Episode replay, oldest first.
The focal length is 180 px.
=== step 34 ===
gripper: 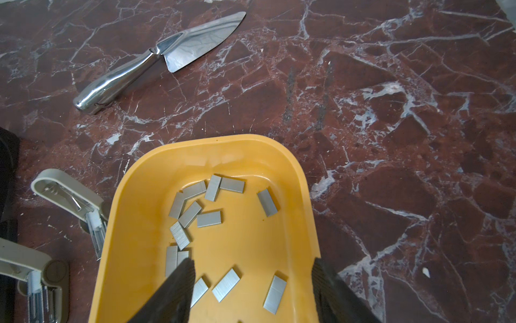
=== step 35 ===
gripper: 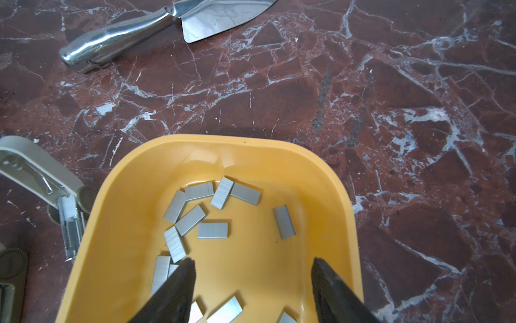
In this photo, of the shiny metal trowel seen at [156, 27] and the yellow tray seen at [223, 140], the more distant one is the shiny metal trowel.
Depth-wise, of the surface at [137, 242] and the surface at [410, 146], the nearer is the surface at [137, 242].
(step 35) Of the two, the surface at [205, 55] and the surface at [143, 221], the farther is the surface at [205, 55].
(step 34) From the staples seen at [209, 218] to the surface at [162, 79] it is 22.1cm.
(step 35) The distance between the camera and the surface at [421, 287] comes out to 15.9cm.
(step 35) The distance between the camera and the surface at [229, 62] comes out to 23.3cm.
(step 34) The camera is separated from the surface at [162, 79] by 28.7cm.
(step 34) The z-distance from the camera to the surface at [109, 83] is 26.1cm.
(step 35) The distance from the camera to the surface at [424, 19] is 25.4cm.
